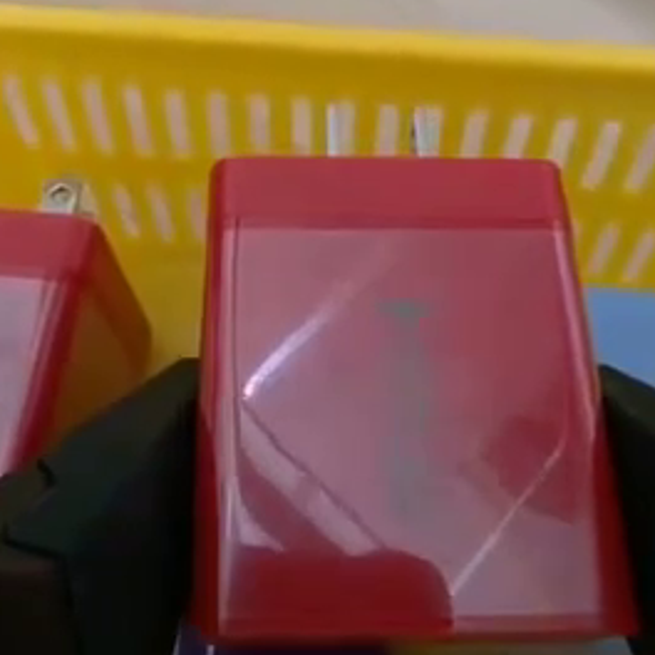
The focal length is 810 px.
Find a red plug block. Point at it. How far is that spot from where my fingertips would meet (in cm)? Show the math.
Where the fingertips would meet: at (381, 388), depth ≈ 10.9 cm
Red plug block: at (408, 512), depth ≈ 7.8 cm
Forward = object depth - fingertip depth = 7.8 - 10.9 = -3.1 cm
Right of the fingertips ≈ 0.0 cm
Down from the fingertips ≈ 0.7 cm
Distance = √(forward² + right² + down²) = √((-3.1)² + 0.0² + 0.7²) = 3.2 cm
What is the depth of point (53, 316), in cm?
10.7
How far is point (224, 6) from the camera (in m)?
0.204
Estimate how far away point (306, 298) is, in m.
0.087
